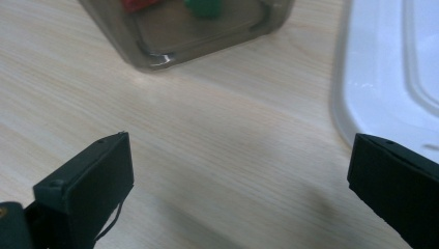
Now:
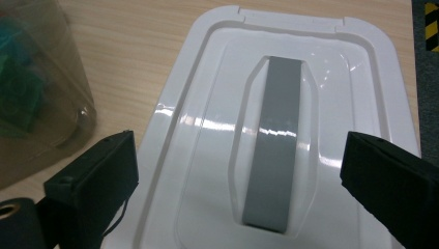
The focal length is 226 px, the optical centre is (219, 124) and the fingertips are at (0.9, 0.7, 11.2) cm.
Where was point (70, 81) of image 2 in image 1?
out of view
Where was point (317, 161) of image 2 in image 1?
out of view
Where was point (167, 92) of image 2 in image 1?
out of view
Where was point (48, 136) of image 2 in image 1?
[238, 18]
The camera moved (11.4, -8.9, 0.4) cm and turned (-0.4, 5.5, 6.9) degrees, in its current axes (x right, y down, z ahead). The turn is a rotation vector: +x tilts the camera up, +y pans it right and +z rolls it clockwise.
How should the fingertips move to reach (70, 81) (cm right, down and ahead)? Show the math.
Match in image 1: out of view, so can't triangulate
Depth ≈ 18.8 cm
Right of the camera = (x − centre x) × depth ÷ focal length = (70 − 219) × 18.8 ÷ 226 = -12.4 cm
Down from the camera = (y − centre y) × depth ÷ focal length = (81 − 124) × 18.8 ÷ 226 = -3.6 cm
Offset = (right, down, depth) − fingertips = (-12.4, -3.6, 18.8) − (0.9, 0.7, 11.2) = (-13.3, -4.3, 7.6) cm
Between the fingers? no
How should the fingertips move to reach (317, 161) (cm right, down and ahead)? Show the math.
Match in image 1: out of view, so can't triangulate
Depth ≈ 14.4 cm
Right of the camera = (x − centre x) × depth ÷ focal length = (317 − 219) × 14.4 ÷ 226 = 6.2 cm
Down from the camera = (y − centre y) × depth ÷ focal length = (161 − 124) × 14.4 ÷ 226 = 2.4 cm
Offset = (right, down, depth) − fingertips = (6.2, 2.4, 14.4) − (0.9, 0.7, 11.2) = (5.3, 1.7, 3.2) cm
Between the fingers? no
